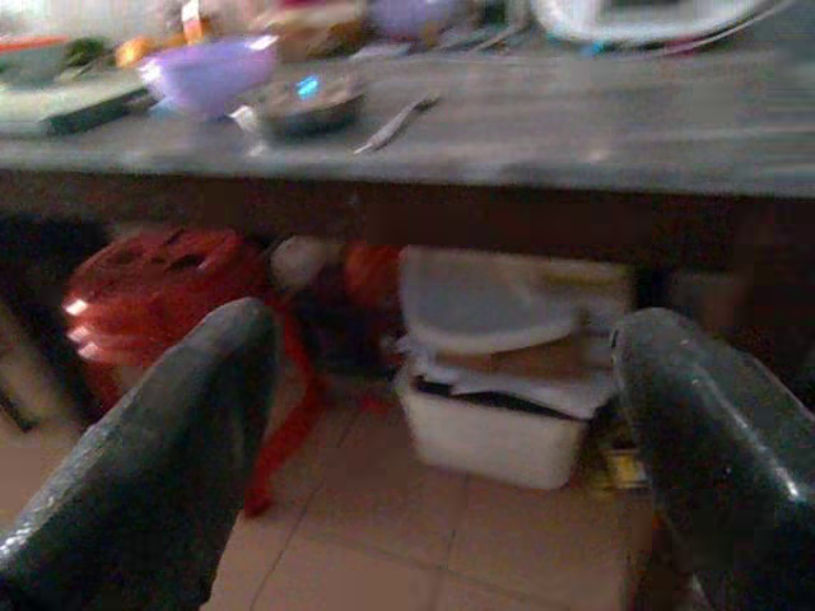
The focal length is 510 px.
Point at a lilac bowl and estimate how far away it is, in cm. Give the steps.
Location: (180, 79)
Opposite edges: (152, 91), (272, 68)
Size in pixels = sqrt((272 - 152)^2 + (91 - 68)^2) = 122 px
Physical size: about 12.4 cm
Distance from the camera = focal length * physical size / size in pixels = 510 * 12.4 / 122 = 51.8 cm
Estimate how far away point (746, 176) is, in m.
0.316
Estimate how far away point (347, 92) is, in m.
0.481
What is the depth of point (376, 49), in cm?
79.9
